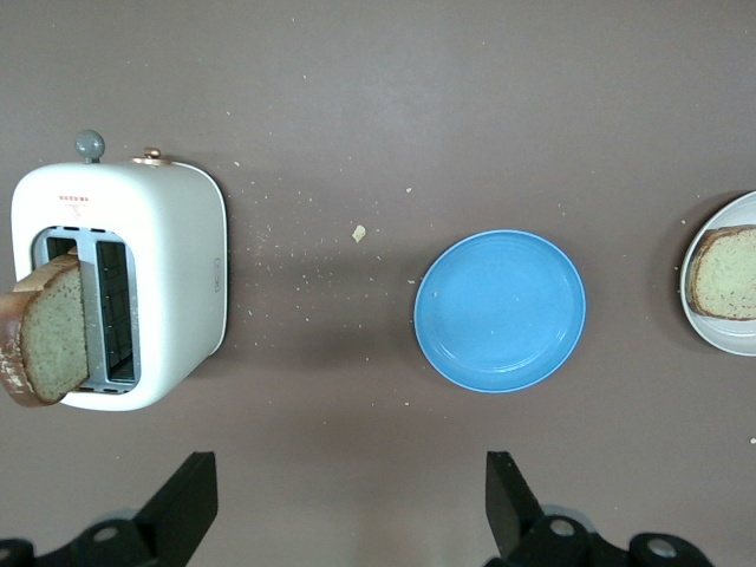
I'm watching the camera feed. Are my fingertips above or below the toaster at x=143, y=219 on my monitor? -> below
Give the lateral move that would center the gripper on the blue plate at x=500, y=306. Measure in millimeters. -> right: 151 mm
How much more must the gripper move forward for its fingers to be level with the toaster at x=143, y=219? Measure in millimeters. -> 220 mm
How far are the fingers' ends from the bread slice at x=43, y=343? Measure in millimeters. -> 310 mm
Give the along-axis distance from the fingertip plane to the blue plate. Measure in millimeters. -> 384 mm
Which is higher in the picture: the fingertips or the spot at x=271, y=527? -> the fingertips
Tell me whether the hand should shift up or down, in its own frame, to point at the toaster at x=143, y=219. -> up
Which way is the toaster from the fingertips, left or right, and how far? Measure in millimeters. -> left: 187 mm
